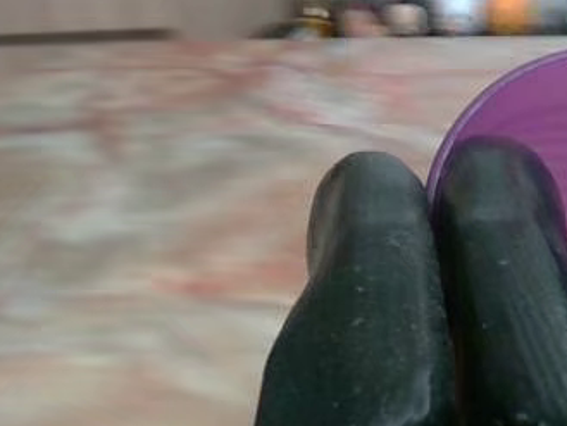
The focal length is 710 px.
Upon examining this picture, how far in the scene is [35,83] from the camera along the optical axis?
2.531ft

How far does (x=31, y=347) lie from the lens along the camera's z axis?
348 mm

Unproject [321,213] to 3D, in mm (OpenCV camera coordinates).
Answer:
(5, 0, 93)

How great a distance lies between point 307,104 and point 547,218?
0.557 m

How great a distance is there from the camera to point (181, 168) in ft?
1.703

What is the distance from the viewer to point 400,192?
0.287ft

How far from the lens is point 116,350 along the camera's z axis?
13.38 inches

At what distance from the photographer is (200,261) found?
0.404m

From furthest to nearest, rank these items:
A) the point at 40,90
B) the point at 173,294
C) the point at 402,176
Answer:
1. the point at 40,90
2. the point at 173,294
3. the point at 402,176

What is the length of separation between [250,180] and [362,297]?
43.1 cm

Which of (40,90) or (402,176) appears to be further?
(40,90)

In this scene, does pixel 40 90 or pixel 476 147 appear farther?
pixel 40 90

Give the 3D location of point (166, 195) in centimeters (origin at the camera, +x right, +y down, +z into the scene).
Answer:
(-7.7, -1.2, 48.1)

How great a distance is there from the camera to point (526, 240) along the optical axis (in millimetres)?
71

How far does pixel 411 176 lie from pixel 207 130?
0.499 meters

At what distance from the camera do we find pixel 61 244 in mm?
434

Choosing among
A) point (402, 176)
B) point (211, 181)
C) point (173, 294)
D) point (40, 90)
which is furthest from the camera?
point (40, 90)

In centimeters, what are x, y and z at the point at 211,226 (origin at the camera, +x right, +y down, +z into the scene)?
(-4.3, 0.8, 43.8)

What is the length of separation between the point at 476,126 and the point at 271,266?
0.934 feet

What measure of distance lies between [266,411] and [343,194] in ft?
0.109

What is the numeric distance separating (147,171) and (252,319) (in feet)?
0.659

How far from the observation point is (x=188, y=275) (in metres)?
0.392
